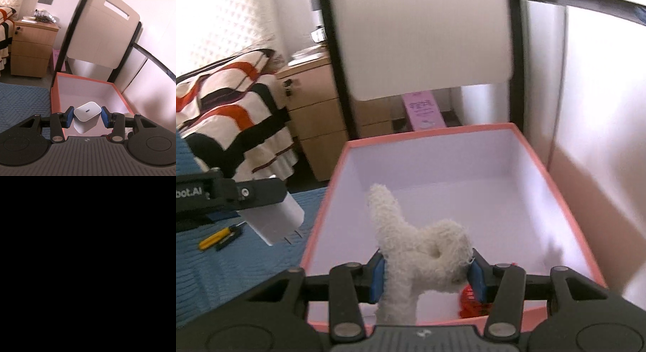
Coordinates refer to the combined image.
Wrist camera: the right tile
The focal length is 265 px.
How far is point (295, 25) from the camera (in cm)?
103.2
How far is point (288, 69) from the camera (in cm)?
82.6
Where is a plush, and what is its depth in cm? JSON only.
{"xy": [421, 252], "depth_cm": 12.4}
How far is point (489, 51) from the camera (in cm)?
41.3
